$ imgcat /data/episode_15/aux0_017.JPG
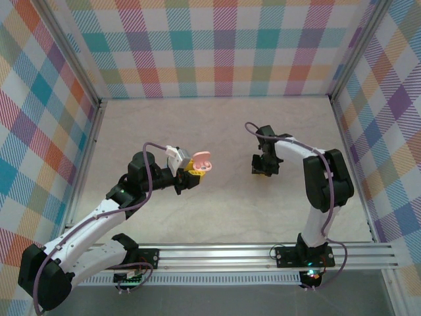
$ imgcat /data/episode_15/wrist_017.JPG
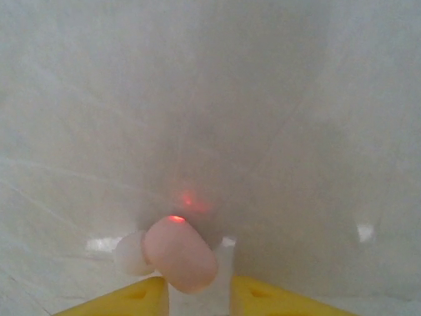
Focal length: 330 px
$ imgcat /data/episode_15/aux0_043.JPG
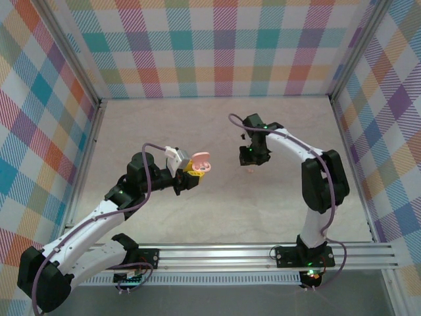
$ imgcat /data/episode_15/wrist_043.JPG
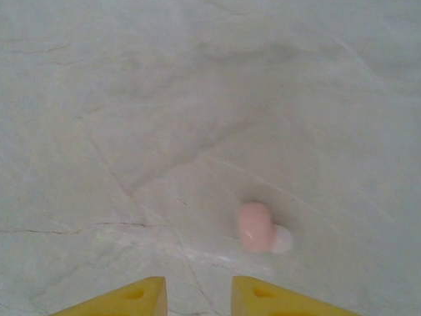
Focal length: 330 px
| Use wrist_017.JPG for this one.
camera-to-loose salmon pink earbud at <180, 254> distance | 3.3 in. |
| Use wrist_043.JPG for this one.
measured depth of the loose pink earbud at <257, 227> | 5.8 in. |
